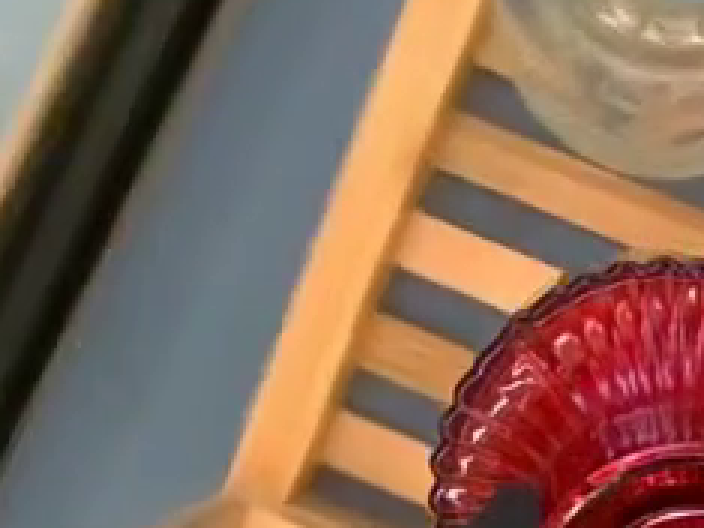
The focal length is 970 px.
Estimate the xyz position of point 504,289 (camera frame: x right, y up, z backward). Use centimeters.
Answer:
(3.8, -0.6, -24.1)

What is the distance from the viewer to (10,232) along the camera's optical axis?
0.275 meters

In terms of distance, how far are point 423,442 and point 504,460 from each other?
144mm

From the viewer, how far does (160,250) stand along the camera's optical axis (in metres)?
0.270

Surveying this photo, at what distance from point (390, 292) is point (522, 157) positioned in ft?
0.155

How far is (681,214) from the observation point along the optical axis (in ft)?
0.759

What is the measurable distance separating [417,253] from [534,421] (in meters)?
0.144

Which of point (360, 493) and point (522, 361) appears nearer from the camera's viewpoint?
point (522, 361)

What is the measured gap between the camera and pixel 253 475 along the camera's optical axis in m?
0.245

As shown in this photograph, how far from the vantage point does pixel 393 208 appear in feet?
0.783

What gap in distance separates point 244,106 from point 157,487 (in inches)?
4.00

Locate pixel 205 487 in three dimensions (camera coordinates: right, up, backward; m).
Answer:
(-0.037, -0.059, -0.265)

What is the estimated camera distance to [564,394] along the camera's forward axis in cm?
10.4

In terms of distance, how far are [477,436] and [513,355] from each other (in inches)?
0.40

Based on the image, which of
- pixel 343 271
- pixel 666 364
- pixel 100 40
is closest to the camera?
pixel 666 364

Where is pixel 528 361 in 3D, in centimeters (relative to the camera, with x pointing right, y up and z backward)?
(2.0, -1.1, -10.8)

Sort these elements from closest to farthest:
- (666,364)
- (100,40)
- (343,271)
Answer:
(666,364) < (343,271) < (100,40)

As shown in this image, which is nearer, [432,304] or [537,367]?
[537,367]

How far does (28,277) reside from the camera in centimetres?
27.2

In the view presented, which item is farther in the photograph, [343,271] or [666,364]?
[343,271]

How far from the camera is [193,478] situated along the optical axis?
266 mm

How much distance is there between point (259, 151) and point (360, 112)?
0.093ft

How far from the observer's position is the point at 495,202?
0.245 meters
